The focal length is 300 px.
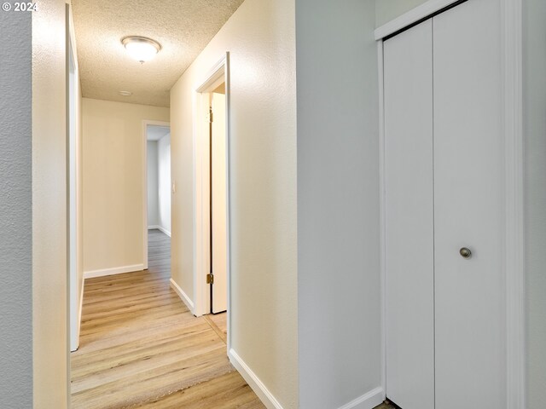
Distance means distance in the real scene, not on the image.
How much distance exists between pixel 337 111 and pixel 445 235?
818 mm

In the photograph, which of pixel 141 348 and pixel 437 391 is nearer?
pixel 437 391

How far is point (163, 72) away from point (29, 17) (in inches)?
108

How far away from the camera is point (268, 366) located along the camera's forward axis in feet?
5.69

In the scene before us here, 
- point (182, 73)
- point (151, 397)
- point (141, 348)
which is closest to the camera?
point (151, 397)

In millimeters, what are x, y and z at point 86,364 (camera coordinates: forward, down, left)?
(2168, 1156, 1347)

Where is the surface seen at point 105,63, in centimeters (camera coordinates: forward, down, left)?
(295, -139, 165)

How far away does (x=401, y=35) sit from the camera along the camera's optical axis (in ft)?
5.27

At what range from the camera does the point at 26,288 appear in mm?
689

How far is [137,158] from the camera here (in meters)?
4.56

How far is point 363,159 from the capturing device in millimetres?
1679

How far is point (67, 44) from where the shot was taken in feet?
5.33

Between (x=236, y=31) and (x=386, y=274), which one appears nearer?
(x=386, y=274)

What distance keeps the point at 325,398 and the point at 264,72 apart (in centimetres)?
179

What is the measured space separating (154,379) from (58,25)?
2.05 metres

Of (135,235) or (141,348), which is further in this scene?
(135,235)

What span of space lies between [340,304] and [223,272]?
1.69m

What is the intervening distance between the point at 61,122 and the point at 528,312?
2122 mm

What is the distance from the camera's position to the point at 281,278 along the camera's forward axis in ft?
5.23

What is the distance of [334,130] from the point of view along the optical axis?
5.15ft

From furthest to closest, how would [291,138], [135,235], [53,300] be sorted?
1. [135,235]
2. [291,138]
3. [53,300]

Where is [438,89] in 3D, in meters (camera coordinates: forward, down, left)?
(1.44, -0.55, -0.79)

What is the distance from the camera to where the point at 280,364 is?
162 cm
